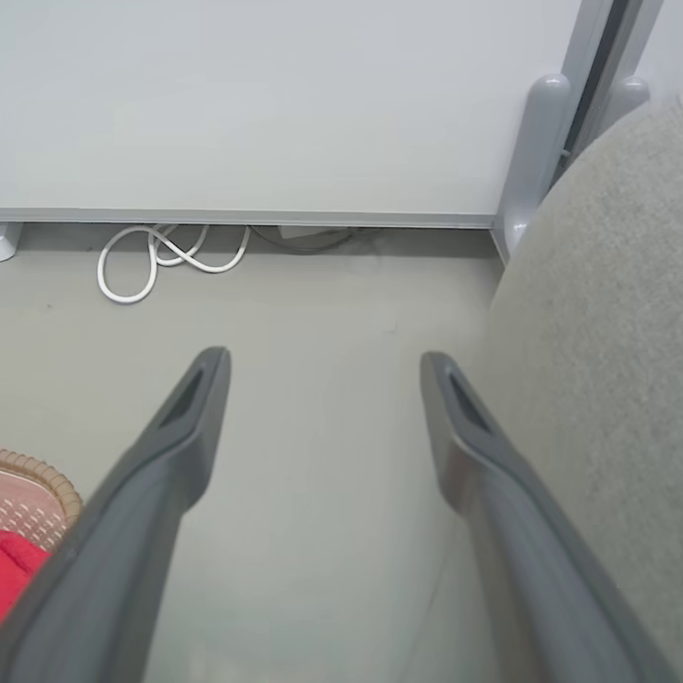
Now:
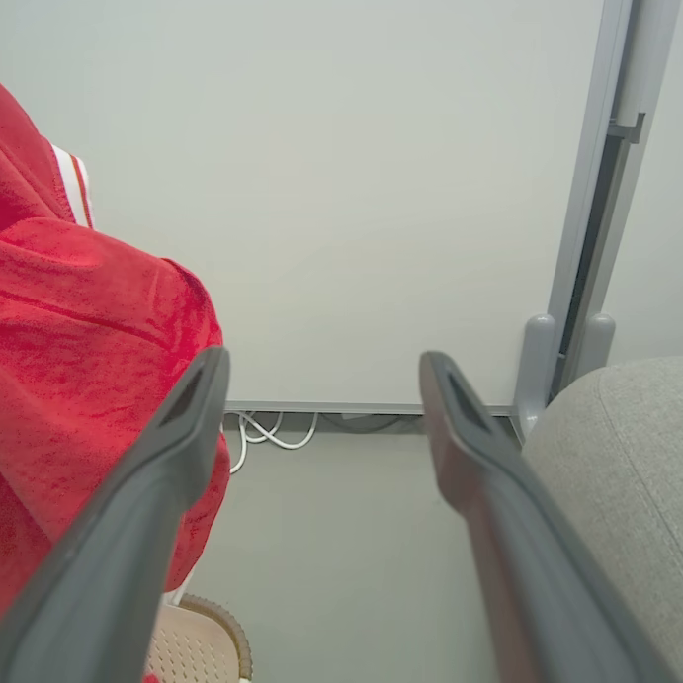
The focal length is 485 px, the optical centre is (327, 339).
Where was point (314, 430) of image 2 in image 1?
[245, 249]
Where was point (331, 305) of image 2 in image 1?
[252, 56]
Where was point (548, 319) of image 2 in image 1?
[560, 82]
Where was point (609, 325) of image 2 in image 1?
[641, 93]
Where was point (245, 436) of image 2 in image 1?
[155, 258]
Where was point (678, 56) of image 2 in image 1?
out of view
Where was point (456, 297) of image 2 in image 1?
[434, 42]
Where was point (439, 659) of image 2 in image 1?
[386, 517]
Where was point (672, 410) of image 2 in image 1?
out of view
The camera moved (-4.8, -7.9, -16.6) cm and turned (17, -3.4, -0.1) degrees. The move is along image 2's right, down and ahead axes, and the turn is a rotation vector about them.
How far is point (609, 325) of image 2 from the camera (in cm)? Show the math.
Match in image 1: (641, 93)
Lens distortion: too large to triangulate
Depth ≈ 66.9 cm
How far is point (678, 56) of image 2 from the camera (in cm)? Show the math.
Match in image 1: out of view, so can't triangulate
Depth ≈ 50.5 cm
